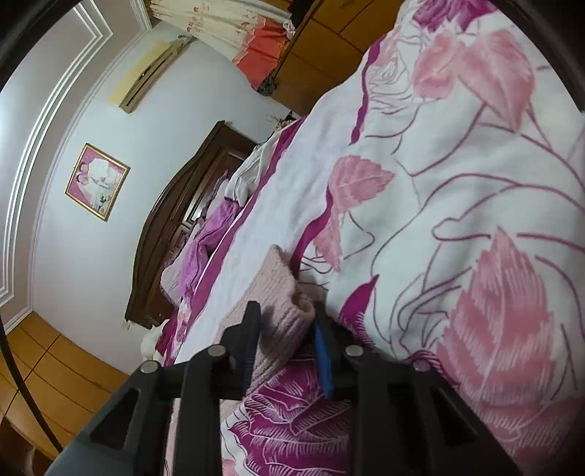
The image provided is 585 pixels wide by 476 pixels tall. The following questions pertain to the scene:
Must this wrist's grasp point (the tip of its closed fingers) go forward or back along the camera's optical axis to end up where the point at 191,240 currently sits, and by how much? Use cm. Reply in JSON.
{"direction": "forward", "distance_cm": 152.9}

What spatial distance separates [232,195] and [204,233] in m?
0.124

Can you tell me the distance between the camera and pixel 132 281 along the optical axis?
179.6 centimetres

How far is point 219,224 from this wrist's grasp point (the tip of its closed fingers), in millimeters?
435

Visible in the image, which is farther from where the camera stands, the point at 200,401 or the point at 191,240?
the point at 191,240

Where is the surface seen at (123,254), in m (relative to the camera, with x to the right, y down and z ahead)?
(-1.499, 0.041, 1.733)

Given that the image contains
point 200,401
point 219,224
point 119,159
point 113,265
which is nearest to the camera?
point 200,401

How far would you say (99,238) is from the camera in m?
1.633

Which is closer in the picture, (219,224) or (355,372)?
(355,372)

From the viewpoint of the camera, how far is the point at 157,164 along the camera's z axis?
5.377ft

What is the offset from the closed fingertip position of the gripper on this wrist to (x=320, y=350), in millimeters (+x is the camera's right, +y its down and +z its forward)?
(14, 4, -46)

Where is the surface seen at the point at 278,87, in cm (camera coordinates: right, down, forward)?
(-2.7, -133.7, 148.3)

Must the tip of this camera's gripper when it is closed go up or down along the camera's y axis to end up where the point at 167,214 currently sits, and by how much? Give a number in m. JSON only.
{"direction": "up", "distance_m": 0.343}

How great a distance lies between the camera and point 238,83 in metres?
1.612

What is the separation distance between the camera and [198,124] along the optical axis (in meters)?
1.640

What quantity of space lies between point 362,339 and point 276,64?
188.4 centimetres

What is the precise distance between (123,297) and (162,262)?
0.648 meters

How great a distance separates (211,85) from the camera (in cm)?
155.7

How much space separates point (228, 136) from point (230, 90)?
0.486 m

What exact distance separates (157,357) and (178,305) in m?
0.562

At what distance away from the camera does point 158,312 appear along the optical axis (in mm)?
1806

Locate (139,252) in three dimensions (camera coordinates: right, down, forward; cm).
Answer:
(-130.1, 2.3, 173.7)

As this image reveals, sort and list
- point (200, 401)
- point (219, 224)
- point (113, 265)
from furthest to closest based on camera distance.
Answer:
point (113, 265), point (219, 224), point (200, 401)

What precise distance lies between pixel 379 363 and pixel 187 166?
1963mm

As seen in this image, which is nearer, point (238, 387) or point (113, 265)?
point (238, 387)

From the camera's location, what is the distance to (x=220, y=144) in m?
1.699

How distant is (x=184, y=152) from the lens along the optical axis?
1675 mm
